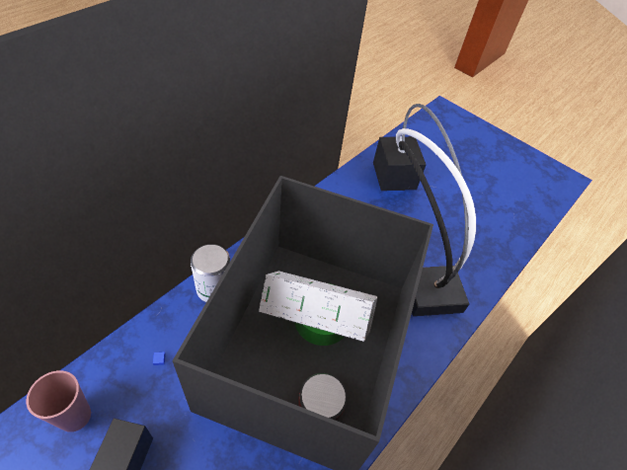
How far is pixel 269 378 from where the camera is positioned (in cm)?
86.8

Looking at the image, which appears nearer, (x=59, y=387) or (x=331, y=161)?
(x=59, y=387)

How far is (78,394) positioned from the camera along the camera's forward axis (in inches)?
28.43

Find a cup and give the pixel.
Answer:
(56, 399)

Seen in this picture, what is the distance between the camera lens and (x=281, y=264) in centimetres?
102.9

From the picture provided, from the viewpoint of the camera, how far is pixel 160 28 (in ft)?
3.24

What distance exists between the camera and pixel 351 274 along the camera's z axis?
1.03 meters

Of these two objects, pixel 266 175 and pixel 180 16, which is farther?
pixel 266 175

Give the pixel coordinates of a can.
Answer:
[208,268]

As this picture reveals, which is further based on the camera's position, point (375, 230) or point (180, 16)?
point (180, 16)

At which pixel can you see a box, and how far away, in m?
(318, 304), 0.826 m

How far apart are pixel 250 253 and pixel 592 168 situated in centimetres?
234.8

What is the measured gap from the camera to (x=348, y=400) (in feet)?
2.81

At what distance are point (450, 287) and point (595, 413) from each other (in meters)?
0.42

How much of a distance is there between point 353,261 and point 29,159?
69.2cm

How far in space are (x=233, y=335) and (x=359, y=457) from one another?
0.35 meters

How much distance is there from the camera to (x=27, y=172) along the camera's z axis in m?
0.95

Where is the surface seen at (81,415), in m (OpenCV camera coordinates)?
(-0.376, 0.292, 0.758)

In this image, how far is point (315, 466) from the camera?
785 millimetres

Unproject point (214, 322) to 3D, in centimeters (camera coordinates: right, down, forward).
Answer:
(-16.2, 14.4, 76.8)
